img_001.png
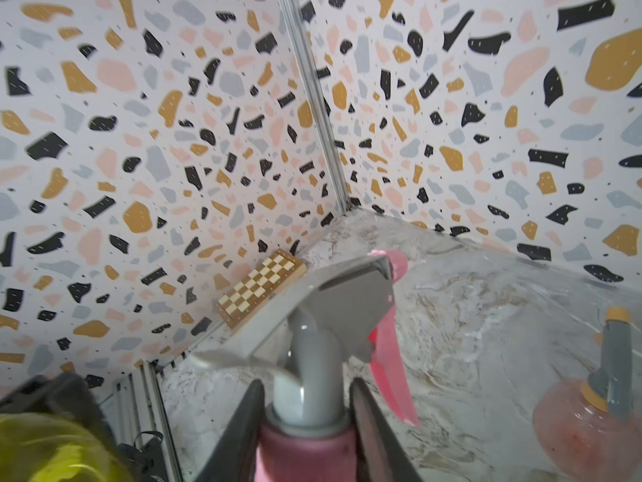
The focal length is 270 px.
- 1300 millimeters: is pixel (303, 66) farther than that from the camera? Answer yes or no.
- no
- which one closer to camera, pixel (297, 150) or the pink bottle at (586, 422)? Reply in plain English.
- Between pixel (297, 150) and the pink bottle at (586, 422), the one that comes first in depth is the pink bottle at (586, 422).
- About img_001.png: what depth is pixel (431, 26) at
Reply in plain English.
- Looking through the camera, pixel (431, 26) is about 479 millimeters away.
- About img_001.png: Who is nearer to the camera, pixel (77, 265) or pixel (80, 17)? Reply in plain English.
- Looking at pixel (77, 265) and pixel (80, 17), the camera sits closer to pixel (80, 17).
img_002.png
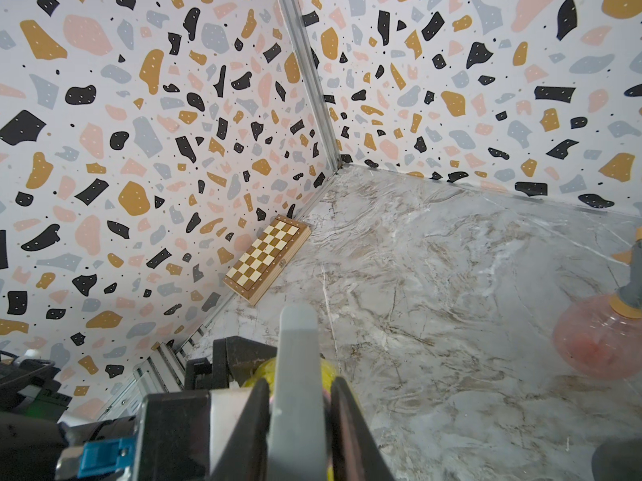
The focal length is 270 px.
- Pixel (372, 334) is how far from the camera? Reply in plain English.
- Measured from the camera, pixel (372, 334) is 524 millimeters away.
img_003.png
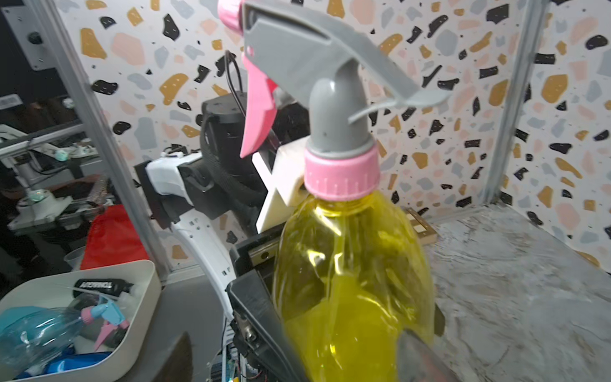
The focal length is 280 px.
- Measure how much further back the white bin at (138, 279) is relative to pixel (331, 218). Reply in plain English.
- The additional distance from the camera to the white bin at (138, 279), beyond pixel (331, 218), is 587 millimeters.
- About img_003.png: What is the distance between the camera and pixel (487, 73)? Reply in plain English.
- The distance from the camera to pixel (487, 73) comes out to 741 millimeters.
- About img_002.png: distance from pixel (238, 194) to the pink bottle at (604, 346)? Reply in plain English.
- The 3D distance between pixel (238, 194) and the pink bottle at (604, 346) comes to 709 millimeters.
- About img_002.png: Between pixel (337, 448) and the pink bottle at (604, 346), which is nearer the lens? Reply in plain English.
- Of pixel (337, 448) and the pink bottle at (604, 346), the one nearer the lens is pixel (337, 448).
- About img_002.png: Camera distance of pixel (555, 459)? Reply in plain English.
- Looking through the camera, pixel (555, 459) is about 363 millimeters away.
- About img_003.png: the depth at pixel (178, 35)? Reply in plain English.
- The camera is separated from pixel (178, 35) by 554 millimeters.
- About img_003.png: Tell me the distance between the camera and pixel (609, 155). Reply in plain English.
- The z-distance from the camera to pixel (609, 155) is 618 millimeters.
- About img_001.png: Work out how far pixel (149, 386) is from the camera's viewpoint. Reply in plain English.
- The distance between the lens and pixel (149, 386) is 609 millimeters.
